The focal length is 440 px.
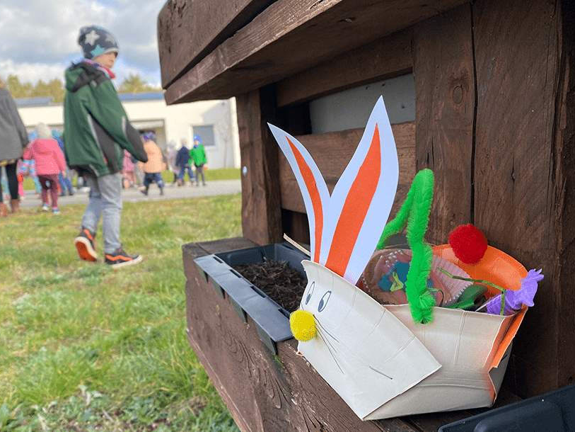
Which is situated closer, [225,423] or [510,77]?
[510,77]

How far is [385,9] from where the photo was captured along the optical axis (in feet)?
2.74

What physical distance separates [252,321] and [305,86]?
84 cm

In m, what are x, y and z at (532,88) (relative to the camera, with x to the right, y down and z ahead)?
(0.40, -0.21, 0.75)

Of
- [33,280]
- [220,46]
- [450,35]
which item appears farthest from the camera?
[33,280]

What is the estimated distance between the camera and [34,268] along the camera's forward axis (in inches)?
154

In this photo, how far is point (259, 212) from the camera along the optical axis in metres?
1.93

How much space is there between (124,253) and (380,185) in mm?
3742

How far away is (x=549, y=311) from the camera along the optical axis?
2.52 feet

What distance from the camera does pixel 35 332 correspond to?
2477 millimetres

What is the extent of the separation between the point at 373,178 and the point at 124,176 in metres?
13.6

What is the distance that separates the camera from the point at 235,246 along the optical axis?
194 cm

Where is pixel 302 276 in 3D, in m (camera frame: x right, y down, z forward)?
(0.05, 0.21, 1.53)

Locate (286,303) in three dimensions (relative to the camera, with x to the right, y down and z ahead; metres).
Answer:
(0.00, 0.25, 1.28)

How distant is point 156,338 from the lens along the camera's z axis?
2315mm

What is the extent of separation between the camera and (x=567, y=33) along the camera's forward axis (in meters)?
0.70

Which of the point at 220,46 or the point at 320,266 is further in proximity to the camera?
the point at 220,46

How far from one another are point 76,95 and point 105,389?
2522 millimetres

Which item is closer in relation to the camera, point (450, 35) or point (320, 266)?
point (320, 266)

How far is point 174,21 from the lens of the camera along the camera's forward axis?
164 centimetres

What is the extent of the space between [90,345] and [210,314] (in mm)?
997

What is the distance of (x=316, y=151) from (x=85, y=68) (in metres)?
2.82

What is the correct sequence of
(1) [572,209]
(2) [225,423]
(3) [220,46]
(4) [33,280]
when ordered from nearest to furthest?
(1) [572,209] → (3) [220,46] → (2) [225,423] → (4) [33,280]
